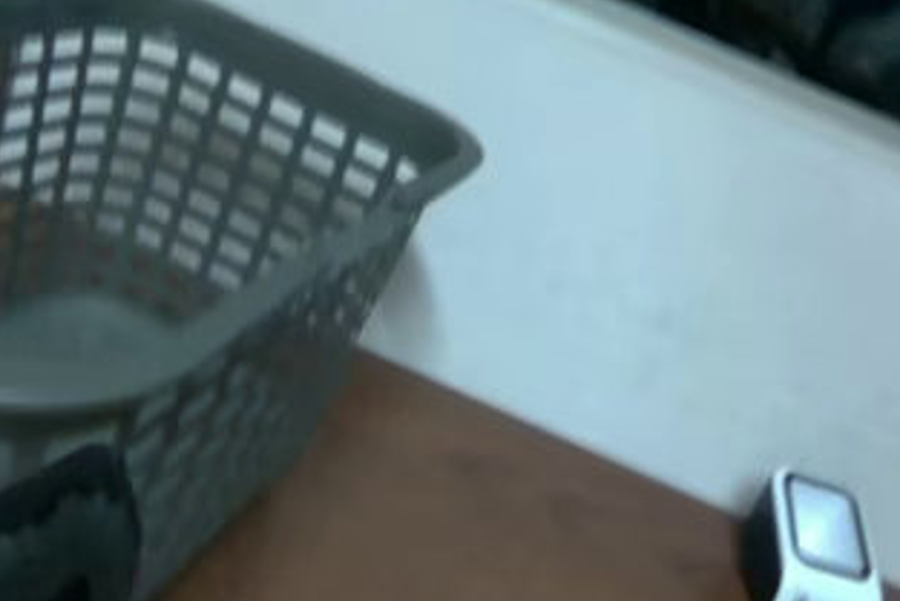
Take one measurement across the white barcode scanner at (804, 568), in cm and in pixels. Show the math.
True size ≈ 10.2 cm
Endpoints: (749, 585), (870, 548)
Size in pixels = sqrt((870 - 749)^2 + (585 - 548)^2) = 127 px
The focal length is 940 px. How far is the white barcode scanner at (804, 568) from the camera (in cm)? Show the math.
Distance from the camera = focal length * true size / size in pixels = 940 * 10.2 / 127 = 75.5 cm
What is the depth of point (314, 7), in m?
0.801
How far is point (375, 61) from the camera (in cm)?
80.6
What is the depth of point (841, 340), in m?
0.810
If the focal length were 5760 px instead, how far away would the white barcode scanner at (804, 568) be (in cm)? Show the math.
Distance from the camera = focal length * true size / size in pixels = 5760 * 10.2 / 127 = 462.6 cm
